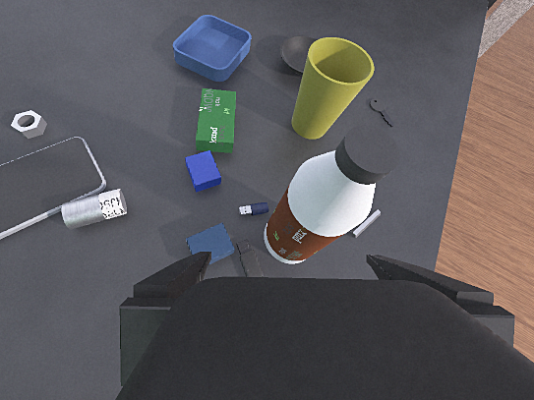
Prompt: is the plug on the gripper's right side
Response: No.

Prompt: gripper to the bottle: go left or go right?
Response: Right.

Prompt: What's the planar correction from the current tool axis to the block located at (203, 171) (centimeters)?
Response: 7.8 centimetres to the left, then 3.7 centimetres up.

